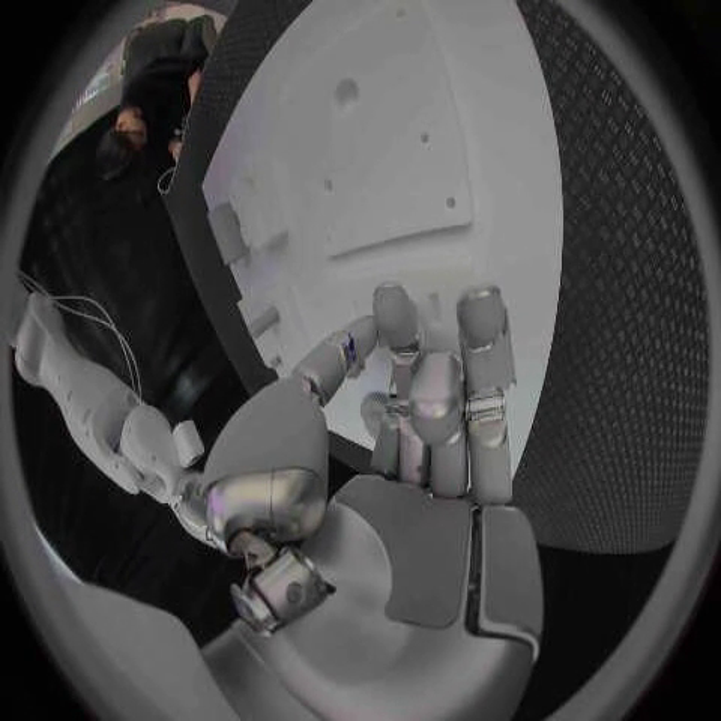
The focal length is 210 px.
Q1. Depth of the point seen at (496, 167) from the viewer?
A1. 7.4 cm

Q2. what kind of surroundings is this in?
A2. indoors, with dark textured surfaces around a pale panel

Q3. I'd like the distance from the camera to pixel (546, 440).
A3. 13.4 cm

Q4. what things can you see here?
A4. robot hand, robot arm, pale panel, cables, a person

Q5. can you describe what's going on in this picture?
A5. a fisheye view from a robot's wrist shows its grey jointed hand in front of a pale molded panel, with another robotic arm to the left and a person in the background.

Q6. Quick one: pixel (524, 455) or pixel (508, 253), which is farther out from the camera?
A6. pixel (524, 455)

